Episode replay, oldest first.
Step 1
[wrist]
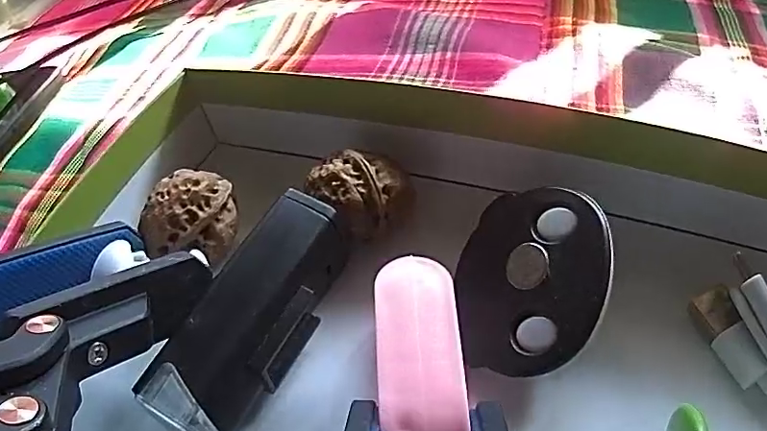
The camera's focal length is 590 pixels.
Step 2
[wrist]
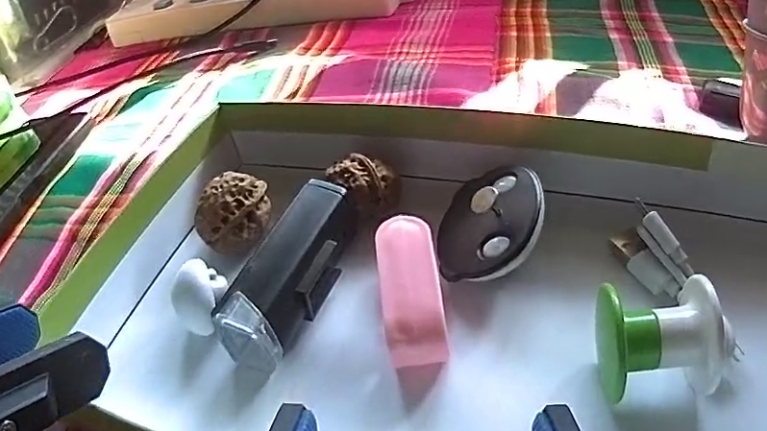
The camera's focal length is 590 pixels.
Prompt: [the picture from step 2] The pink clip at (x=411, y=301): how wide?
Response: The pink clip at (x=411, y=301): about 1.8 cm.

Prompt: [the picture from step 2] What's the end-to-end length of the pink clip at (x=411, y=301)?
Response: 4.8 cm end to end.

